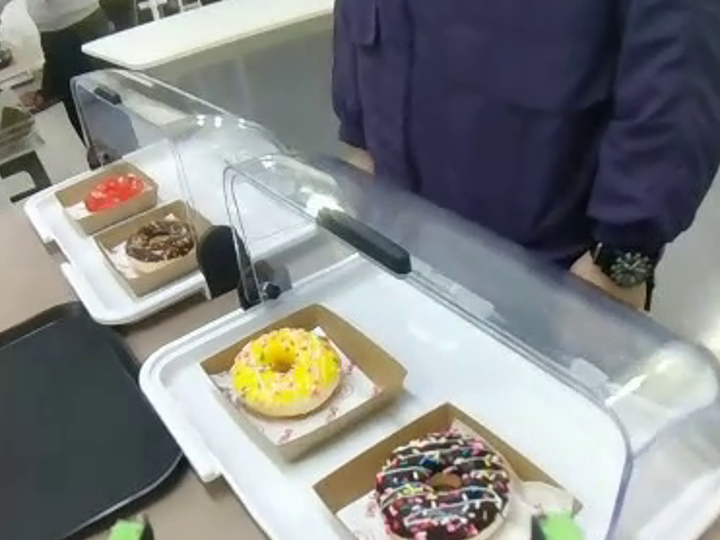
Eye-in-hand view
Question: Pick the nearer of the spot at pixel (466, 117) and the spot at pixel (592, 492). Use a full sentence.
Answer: Looking at the spot at pixel (466, 117) and the spot at pixel (592, 492), the camera sits closer to the spot at pixel (592, 492).

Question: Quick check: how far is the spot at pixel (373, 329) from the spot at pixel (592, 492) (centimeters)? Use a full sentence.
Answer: The 3D distance between the spot at pixel (373, 329) and the spot at pixel (592, 492) comes to 26.9 cm.

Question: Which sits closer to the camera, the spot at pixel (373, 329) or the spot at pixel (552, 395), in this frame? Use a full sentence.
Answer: Of the spot at pixel (373, 329) and the spot at pixel (552, 395), nearest the camera position is the spot at pixel (552, 395).

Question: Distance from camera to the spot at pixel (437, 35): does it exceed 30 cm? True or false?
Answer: True.

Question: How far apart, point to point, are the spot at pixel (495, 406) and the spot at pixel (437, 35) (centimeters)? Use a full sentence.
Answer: The spot at pixel (495, 406) and the spot at pixel (437, 35) sit about 35.3 cm from each other.

